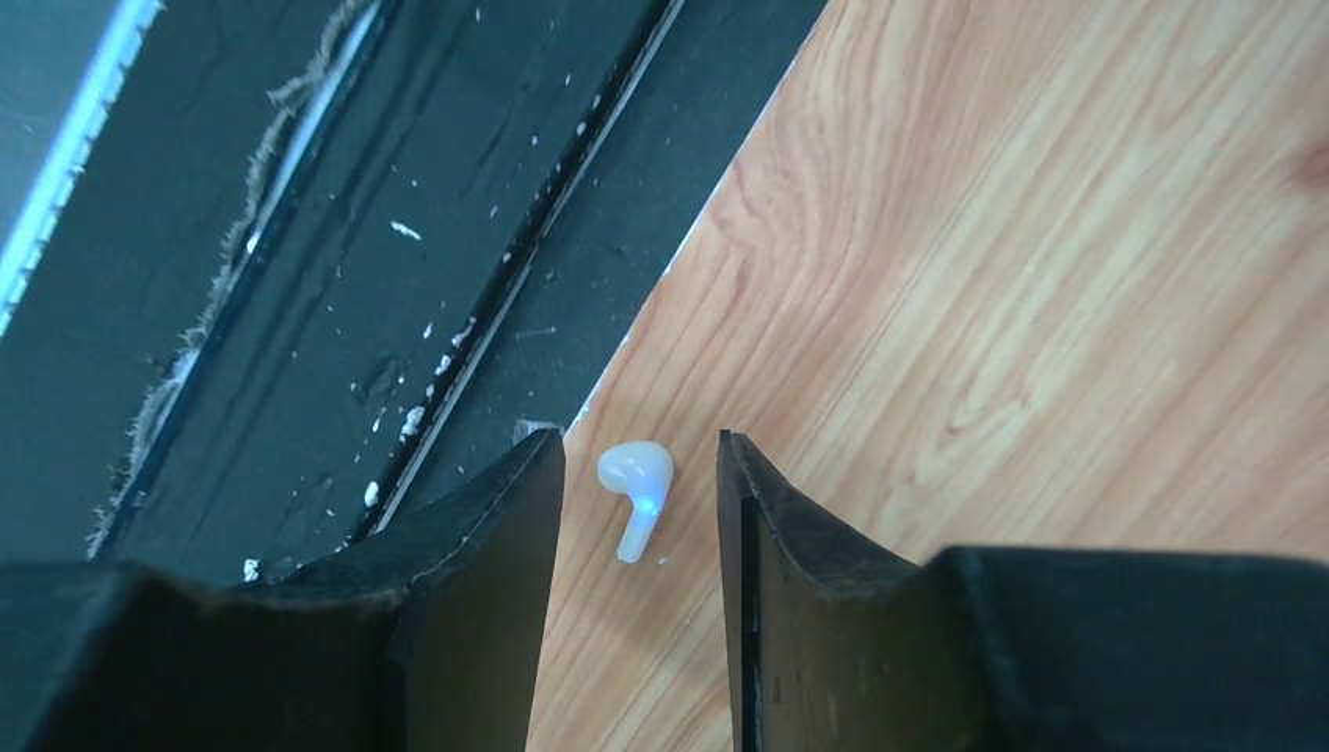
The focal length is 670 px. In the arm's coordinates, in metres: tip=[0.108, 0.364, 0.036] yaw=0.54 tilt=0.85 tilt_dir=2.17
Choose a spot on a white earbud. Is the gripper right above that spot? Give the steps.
White earbud: pixel (633, 469)
Spot straight below the gripper: (641, 440)
Error right in the picture ≈ -0.002 m
Error up in the picture ≈ -0.007 m
Picture right, in the arm's axes = (cos(yaw), sin(yaw)) = (cos(0.54), sin(0.54)) = (0.858, 0.514)
Picture up, in the arm's axes = (-sin(yaw), cos(yaw)) = (-0.514, 0.858)
Move = error right · picture right + error up · picture up = -0.002 · (0.858, 0.514) + (-0.007) · (-0.514, 0.858) = (0.002, -0.007) m
Goal = tip + move = (0.108, 0.364) + (0.002, -0.007) = (0.110, 0.357) m
Distance to move = √(0.002² + (-0.007)²) = 0.007 m
Lined up (within 0.02 m)? 0.007 < 0.02, so yes
